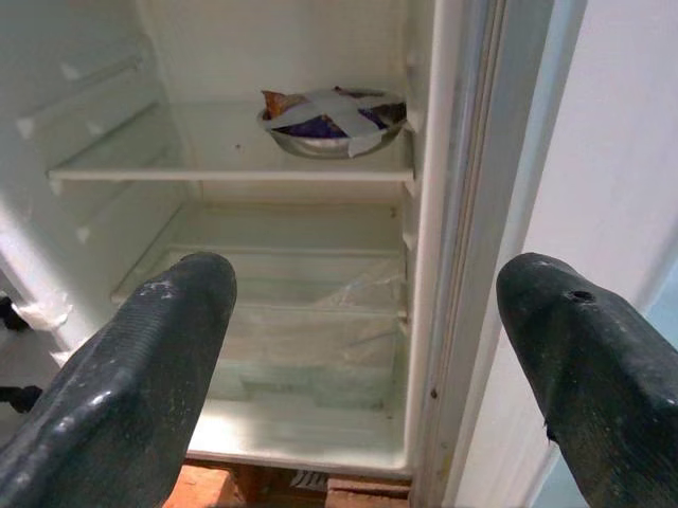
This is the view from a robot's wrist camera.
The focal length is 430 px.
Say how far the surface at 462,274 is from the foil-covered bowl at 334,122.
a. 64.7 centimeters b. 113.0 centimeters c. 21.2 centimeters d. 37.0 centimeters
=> c
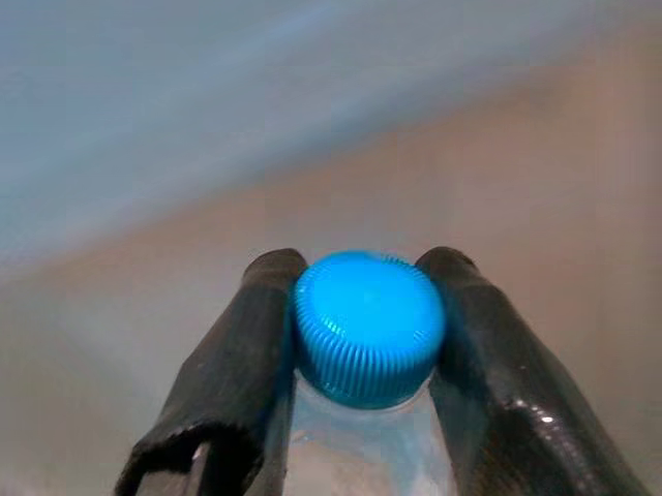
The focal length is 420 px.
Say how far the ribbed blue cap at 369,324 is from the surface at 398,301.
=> 0.8 centimeters
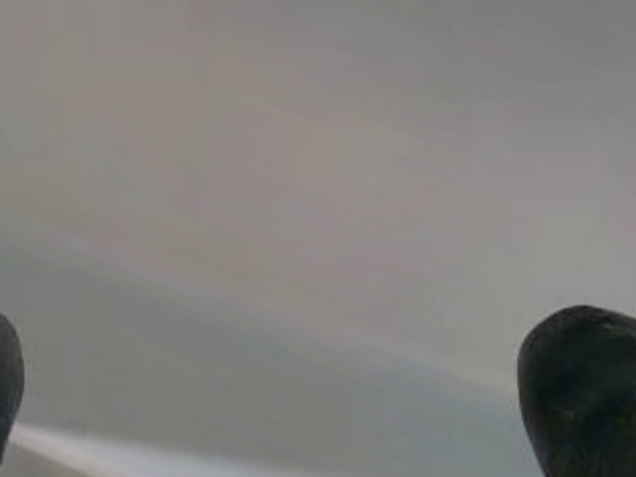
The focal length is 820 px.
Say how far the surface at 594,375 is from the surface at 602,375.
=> 0.1 centimeters
